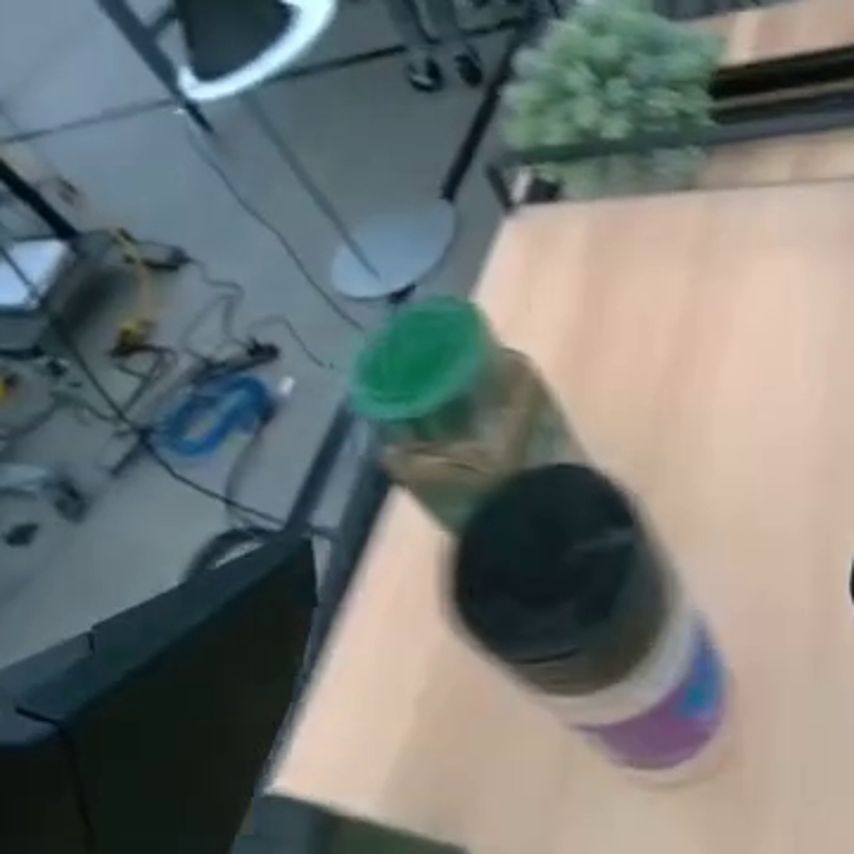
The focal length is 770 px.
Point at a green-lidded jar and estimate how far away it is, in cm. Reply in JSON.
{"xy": [454, 394], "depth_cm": 19.8}
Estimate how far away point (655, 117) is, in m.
0.498
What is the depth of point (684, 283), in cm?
33.5
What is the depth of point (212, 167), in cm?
285.1
